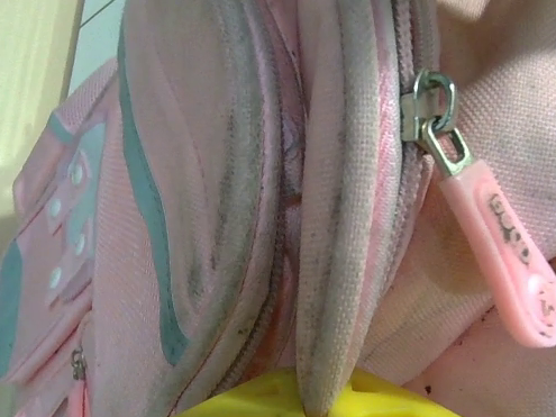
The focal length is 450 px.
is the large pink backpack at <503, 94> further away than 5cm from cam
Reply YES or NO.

YES

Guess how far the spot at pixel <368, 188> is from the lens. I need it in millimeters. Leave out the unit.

71

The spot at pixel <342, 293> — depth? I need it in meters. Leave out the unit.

0.071

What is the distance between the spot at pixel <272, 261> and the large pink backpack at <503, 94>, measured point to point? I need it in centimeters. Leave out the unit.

5.5

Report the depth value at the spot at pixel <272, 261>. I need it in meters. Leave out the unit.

0.089

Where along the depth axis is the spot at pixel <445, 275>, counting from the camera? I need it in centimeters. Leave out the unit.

8.6

